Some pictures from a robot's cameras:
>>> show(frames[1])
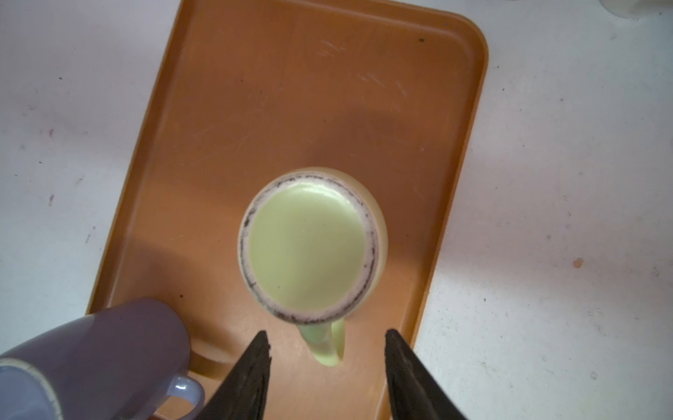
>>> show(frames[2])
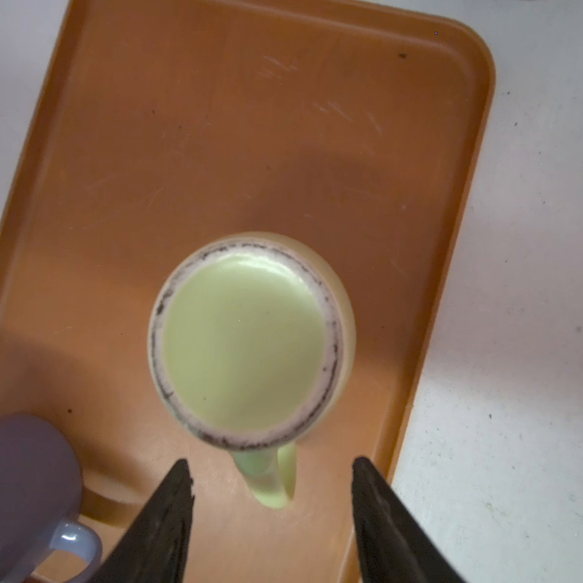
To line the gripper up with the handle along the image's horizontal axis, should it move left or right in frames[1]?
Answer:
Left
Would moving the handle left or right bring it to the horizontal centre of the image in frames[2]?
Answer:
Right
